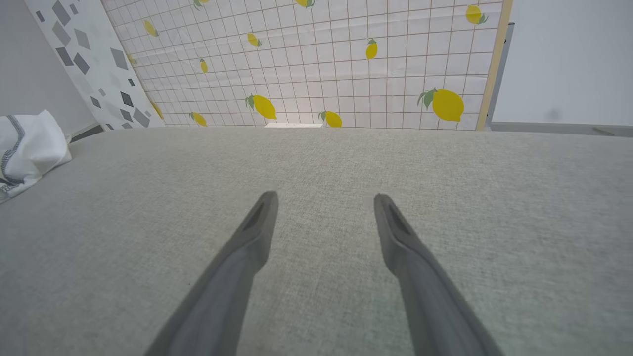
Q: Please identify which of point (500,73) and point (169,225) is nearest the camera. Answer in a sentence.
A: That would be point (169,225).
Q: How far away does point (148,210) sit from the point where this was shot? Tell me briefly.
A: Close to 7.2 inches.
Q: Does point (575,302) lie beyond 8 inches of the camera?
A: No.
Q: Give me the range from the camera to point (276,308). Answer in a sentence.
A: I'd say 4.3 inches.
